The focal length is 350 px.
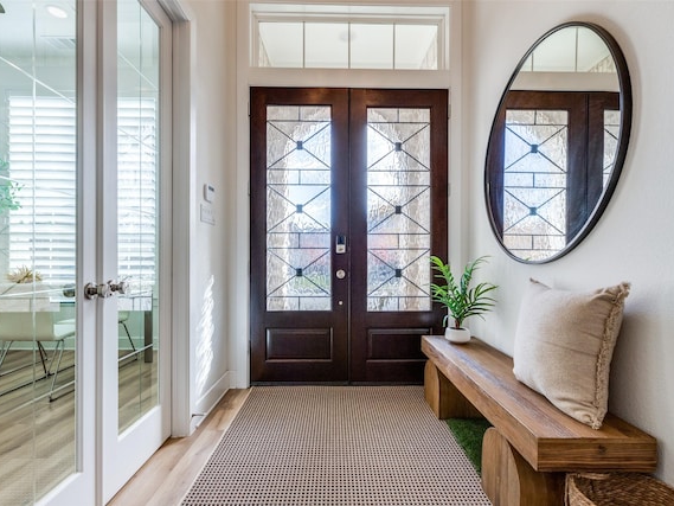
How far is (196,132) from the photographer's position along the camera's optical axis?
2080 millimetres

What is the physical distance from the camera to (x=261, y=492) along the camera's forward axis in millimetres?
1525

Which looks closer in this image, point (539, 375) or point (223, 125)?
point (539, 375)

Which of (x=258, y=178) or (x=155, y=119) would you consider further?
(x=258, y=178)

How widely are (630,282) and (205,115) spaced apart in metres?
2.36

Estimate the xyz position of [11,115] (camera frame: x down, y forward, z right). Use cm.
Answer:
(-41, 106, -96)

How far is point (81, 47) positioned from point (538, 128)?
81.6 inches

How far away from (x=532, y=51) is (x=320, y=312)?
6.99ft

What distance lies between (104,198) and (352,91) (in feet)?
6.46

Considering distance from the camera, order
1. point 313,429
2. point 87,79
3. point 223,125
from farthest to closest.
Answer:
point 223,125, point 313,429, point 87,79

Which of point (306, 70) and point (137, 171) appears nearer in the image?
point (137, 171)

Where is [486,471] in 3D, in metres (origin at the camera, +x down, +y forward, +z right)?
(0.92, 1.49, 0.63)

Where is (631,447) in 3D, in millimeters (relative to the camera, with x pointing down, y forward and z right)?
(610, 1093, 926)

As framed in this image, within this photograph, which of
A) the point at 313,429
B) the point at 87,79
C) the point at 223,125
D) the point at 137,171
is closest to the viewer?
the point at 87,79

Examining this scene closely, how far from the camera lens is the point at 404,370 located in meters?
2.75

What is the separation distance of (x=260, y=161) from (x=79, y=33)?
1470 mm

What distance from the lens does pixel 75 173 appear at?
1.31 metres

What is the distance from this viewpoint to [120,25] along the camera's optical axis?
156 centimetres

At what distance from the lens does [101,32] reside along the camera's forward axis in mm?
1403

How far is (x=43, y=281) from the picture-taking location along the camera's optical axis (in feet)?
3.95

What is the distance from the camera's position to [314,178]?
2.75 metres

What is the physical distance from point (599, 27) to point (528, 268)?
3.67ft

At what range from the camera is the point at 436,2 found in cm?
271
